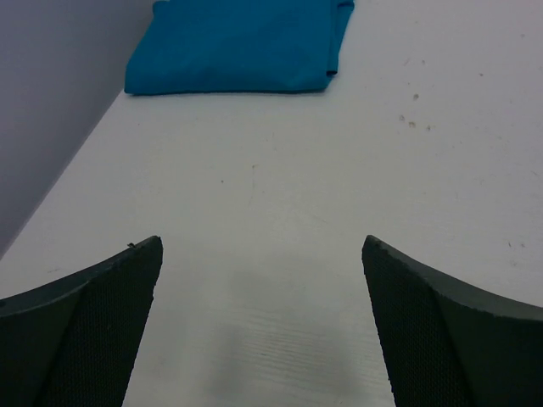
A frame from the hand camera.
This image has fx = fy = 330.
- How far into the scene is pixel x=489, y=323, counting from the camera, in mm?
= 63
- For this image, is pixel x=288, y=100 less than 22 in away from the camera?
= Yes.
